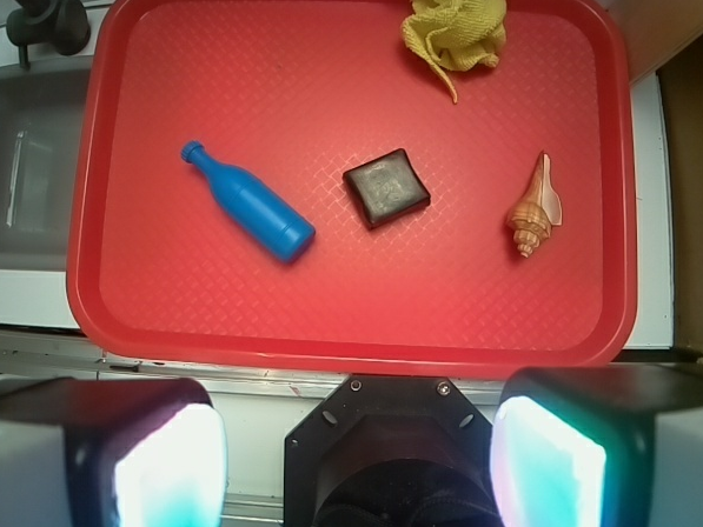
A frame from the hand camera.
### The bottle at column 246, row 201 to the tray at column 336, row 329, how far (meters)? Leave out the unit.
0.120

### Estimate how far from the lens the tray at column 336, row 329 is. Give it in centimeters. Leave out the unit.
30.4

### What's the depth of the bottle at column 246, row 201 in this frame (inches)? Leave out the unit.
11.4

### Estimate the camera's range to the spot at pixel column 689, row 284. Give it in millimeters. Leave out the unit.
302

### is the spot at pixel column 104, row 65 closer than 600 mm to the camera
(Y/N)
Y

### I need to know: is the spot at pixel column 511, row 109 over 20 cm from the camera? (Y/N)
Y

